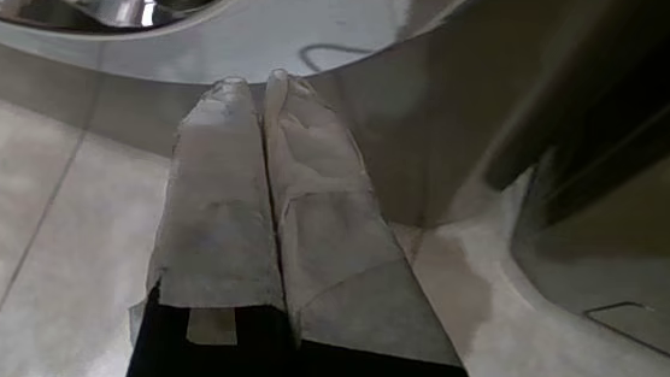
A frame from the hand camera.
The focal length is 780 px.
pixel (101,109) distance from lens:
0.624 m
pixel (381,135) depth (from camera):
0.486 m
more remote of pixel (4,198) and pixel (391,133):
Pixel (4,198)
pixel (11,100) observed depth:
0.719 m
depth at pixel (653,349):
0.721 m
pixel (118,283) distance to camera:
0.714 m
